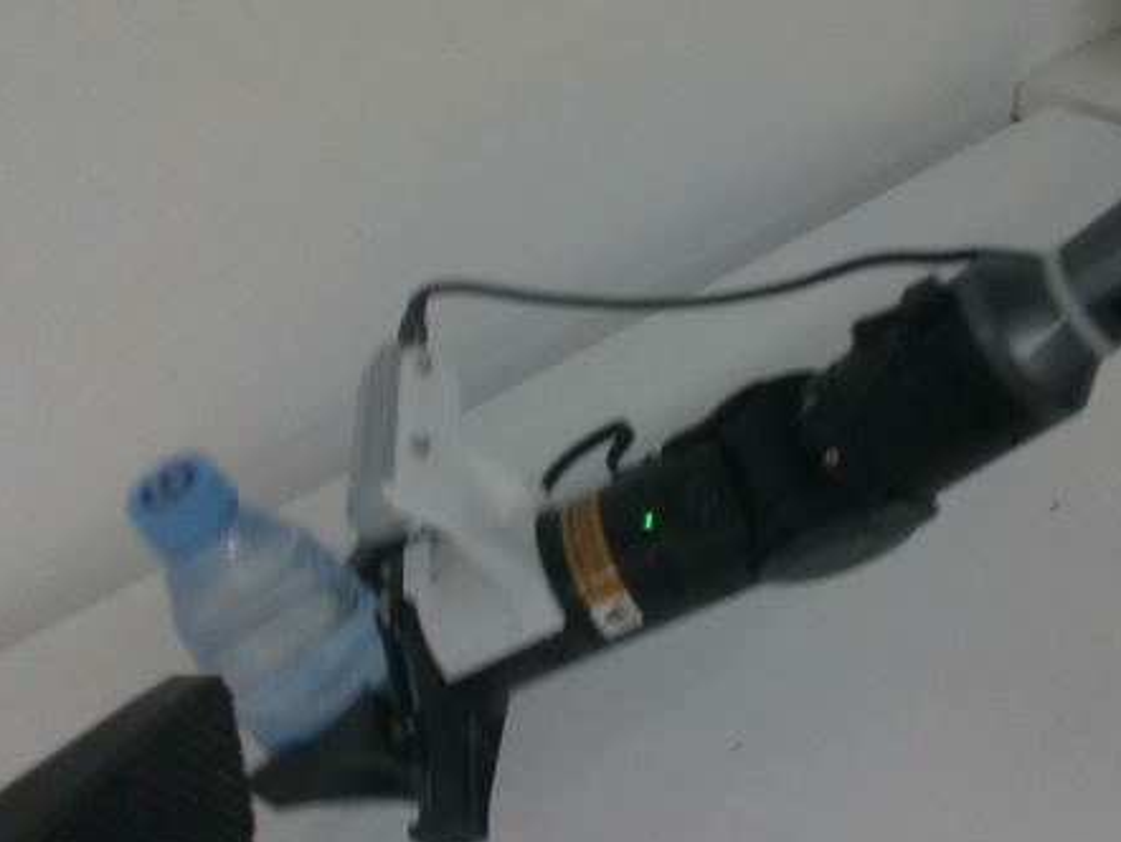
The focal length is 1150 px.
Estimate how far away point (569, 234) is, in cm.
76.2
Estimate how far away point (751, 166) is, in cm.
83.8
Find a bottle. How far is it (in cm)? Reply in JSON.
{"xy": [267, 609], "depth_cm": 37.3}
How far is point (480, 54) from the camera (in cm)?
65.3
